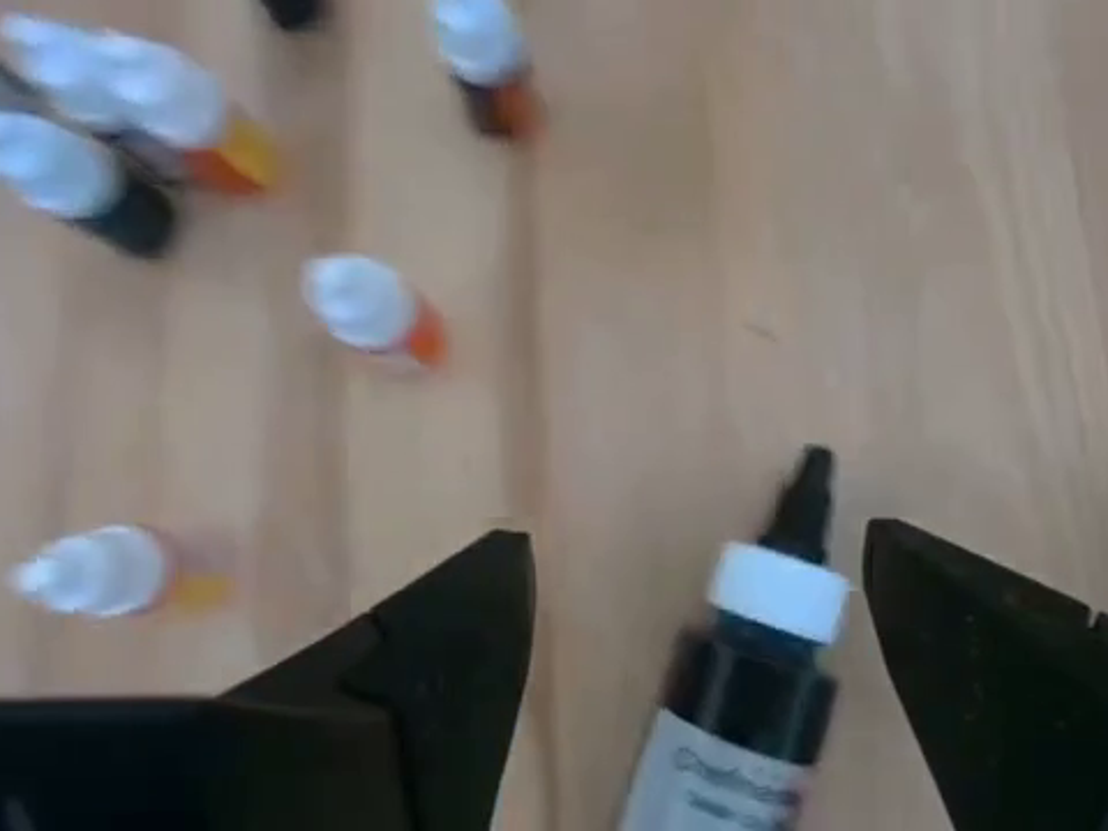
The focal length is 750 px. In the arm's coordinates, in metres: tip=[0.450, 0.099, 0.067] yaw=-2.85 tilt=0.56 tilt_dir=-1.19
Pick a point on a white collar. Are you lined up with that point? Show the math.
White collar: pixel (781, 594)
Going straight down, the gripper lands at: (693, 556)
Gap right in the image ≈ 0.018 m
Gap up in the image ≈ -0.009 m
Image right, in the arm's axes = (cos(yaw), sin(yaw)) = (cos(-2.85), sin(-2.85)) = (-0.958, -0.287)
Image up, in the arm's axes = (-sin(yaw), cos(yaw)) = (0.287, -0.958)
Move = gap right × image right + gap up × image up = 0.018 × (-0.958, -0.287) + (-0.009) × (0.287, -0.958) = (-0.020, 0.003) m
New position = tip + move = (0.450, 0.099) + (-0.020, 0.003) = (0.430, 0.102) m
Distance to move = √((-0.020)² + 0.003²) = 0.02022 m
Lined up (within 0.02 m)? 0.02022 ≥ 0.02, so no
